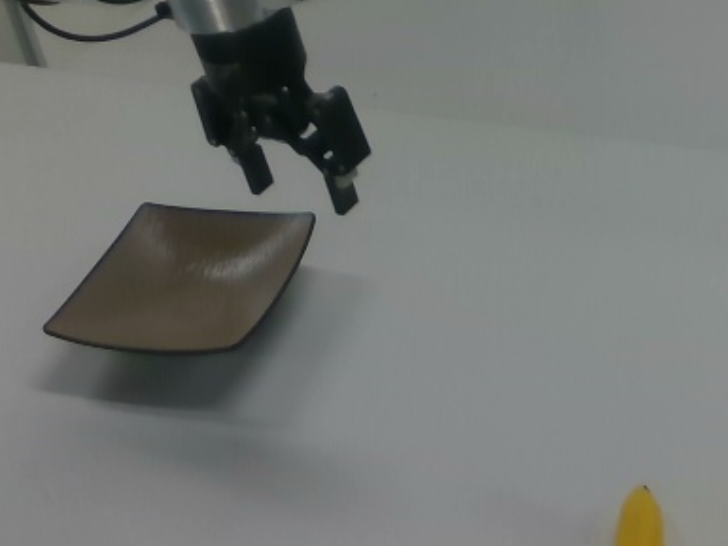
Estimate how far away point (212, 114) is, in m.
0.896
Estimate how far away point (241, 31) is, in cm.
81.2
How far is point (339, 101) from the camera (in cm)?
82.0
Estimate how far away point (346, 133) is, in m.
0.828
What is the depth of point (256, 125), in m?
0.869
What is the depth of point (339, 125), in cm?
82.2
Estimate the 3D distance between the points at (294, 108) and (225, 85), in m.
0.051
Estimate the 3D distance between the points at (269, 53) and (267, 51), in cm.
0.2
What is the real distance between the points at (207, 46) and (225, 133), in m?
0.127
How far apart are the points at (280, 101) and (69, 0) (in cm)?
18.1
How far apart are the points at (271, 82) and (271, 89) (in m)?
0.006
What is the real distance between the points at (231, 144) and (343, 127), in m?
0.121
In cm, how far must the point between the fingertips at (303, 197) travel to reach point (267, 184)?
4.3
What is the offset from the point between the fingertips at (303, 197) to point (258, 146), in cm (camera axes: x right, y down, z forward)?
-3.8, -4.1, 1.2
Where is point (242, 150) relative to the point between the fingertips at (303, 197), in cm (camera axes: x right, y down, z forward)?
-4.8, -3.7, 0.1
